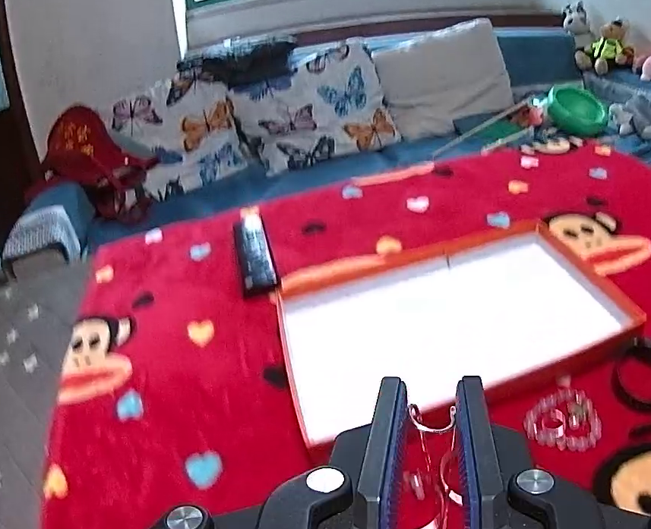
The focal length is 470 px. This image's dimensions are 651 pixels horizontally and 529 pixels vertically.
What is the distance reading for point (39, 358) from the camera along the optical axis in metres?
0.509

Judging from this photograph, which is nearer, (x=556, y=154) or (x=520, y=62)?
(x=556, y=154)

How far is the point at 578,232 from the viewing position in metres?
0.516

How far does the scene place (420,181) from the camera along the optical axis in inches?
27.55

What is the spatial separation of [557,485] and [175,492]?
13.47 inches

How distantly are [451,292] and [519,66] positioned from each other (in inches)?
76.09

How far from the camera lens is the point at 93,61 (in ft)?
5.655

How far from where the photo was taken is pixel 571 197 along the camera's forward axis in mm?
592

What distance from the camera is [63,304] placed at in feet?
1.959

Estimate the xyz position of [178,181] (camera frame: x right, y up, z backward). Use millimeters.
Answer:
(-577, 312, -1736)

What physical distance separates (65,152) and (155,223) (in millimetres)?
494

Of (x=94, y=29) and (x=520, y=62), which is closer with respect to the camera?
(x=94, y=29)

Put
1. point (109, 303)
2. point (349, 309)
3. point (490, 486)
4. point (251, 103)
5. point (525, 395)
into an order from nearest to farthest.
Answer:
point (490, 486)
point (525, 395)
point (349, 309)
point (109, 303)
point (251, 103)

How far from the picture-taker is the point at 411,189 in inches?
26.89

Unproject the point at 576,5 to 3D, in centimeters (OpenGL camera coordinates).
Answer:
(129.2, 145.5, -201.2)

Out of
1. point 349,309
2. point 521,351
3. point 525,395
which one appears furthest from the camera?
point 349,309

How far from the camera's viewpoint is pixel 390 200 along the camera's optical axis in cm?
66.2

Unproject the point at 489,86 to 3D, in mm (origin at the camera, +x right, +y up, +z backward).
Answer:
(699, 804, -1885)

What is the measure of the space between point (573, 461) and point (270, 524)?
0.303 meters

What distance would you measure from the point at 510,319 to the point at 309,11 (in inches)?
95.94

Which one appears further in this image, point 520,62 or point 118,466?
point 520,62

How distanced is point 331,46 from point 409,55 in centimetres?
33.9

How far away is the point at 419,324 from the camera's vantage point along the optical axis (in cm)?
44.2
